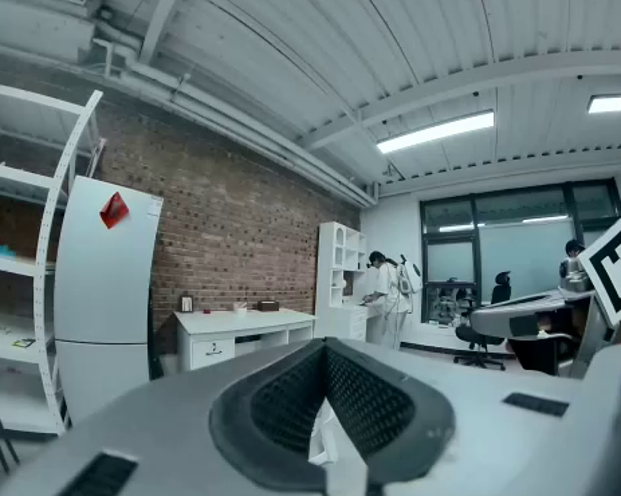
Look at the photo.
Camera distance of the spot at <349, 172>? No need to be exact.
Depth: 3.2 m.
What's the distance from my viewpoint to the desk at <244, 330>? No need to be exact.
1.4 m.
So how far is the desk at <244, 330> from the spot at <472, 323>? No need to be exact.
Estimated: 1.5 m.
